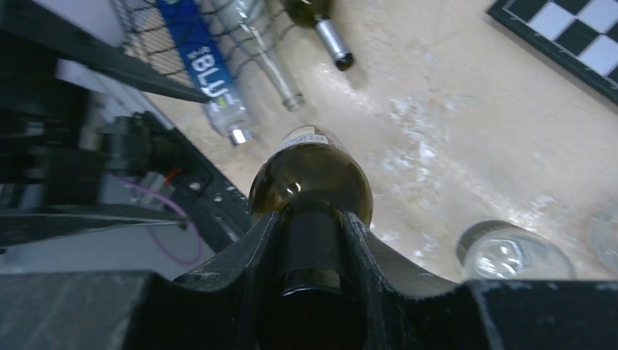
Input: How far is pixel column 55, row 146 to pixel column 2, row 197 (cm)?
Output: 4.2 cm
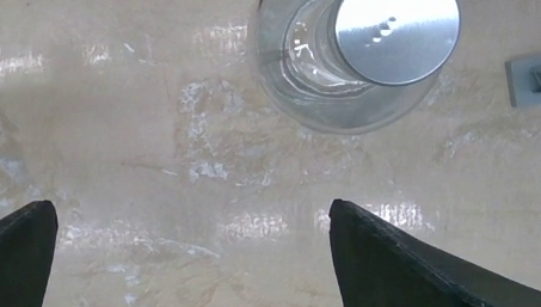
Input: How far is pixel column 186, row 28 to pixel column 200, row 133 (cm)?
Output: 7.9 cm
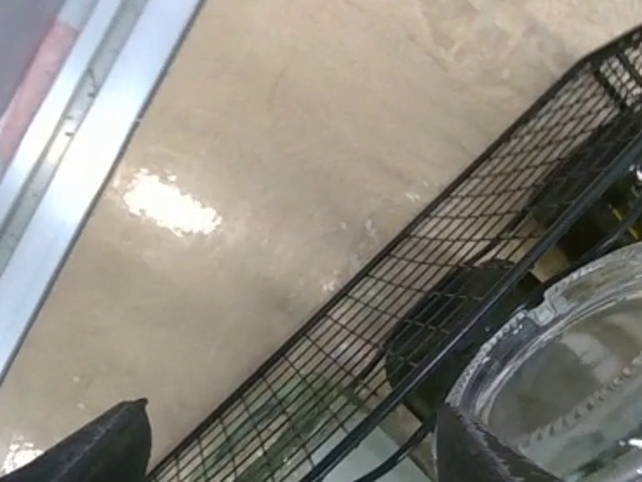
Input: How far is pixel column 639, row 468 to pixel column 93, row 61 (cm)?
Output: 27.9 cm
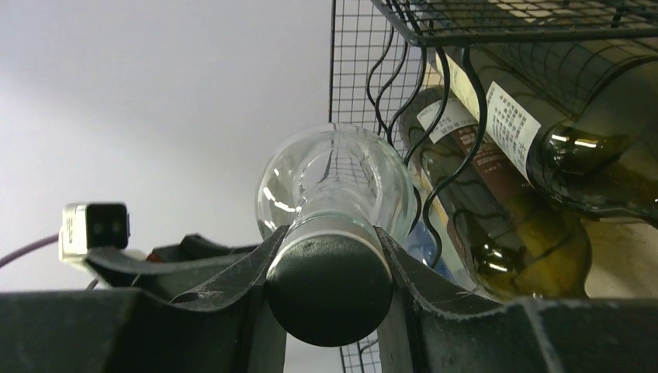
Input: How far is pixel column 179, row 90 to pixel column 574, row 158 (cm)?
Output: 50.4 cm
